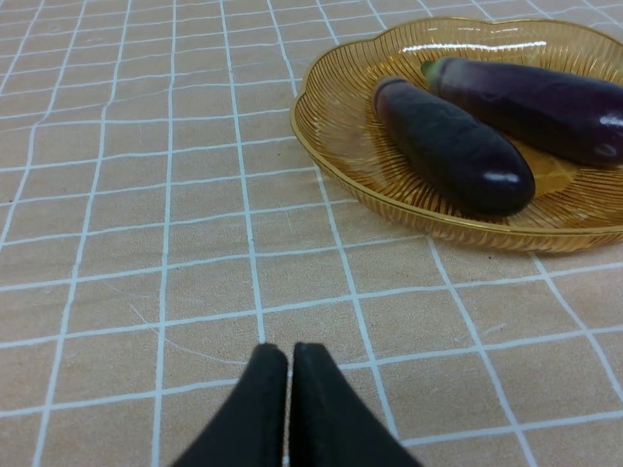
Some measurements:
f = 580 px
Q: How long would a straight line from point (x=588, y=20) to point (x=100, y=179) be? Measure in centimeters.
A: Just about 47 centimetres.
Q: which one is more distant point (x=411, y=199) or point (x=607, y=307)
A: Looks like point (x=411, y=199).
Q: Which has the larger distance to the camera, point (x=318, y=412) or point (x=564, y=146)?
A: Point (x=564, y=146) lies farther out.
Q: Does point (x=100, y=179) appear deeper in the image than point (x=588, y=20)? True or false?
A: False
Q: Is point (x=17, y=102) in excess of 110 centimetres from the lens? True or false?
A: False
